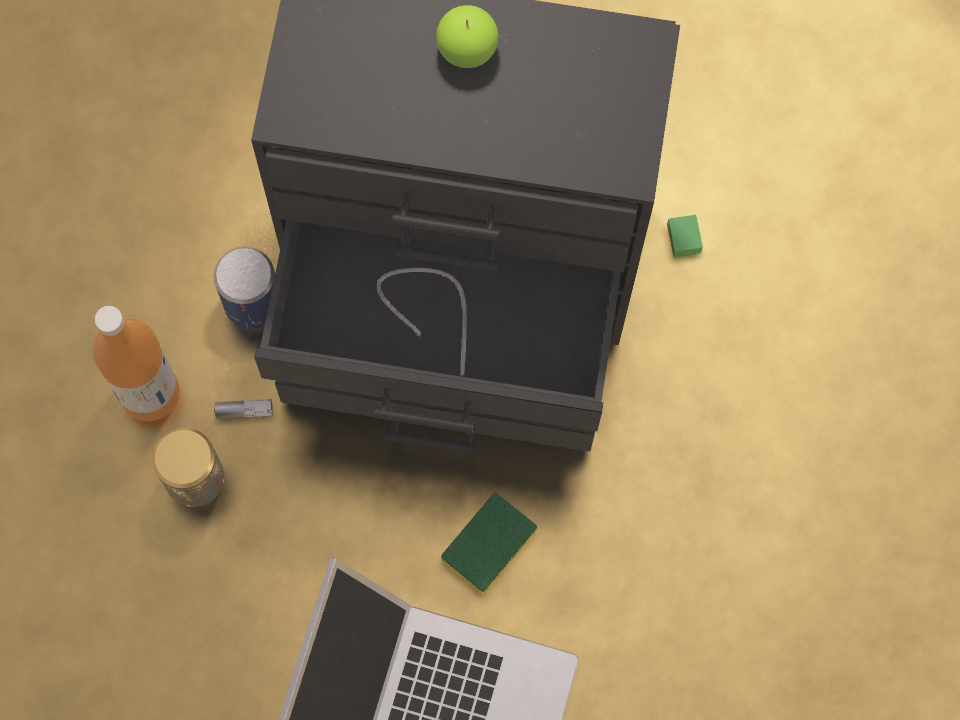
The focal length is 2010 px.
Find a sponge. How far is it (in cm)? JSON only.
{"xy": [488, 543], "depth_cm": 243.7}
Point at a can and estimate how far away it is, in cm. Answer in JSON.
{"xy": [188, 467], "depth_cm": 237.6}
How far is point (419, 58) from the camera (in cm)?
210.3
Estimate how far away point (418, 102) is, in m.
2.089
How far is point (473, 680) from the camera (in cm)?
240.4
